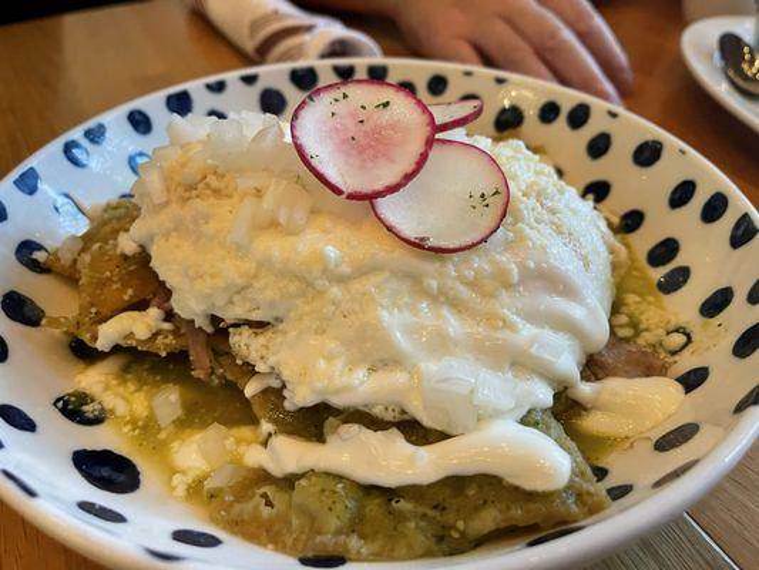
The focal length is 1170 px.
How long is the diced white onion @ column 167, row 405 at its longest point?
11 mm
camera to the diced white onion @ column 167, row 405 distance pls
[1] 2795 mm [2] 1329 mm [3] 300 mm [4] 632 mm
3
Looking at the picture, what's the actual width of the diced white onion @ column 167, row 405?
8 mm
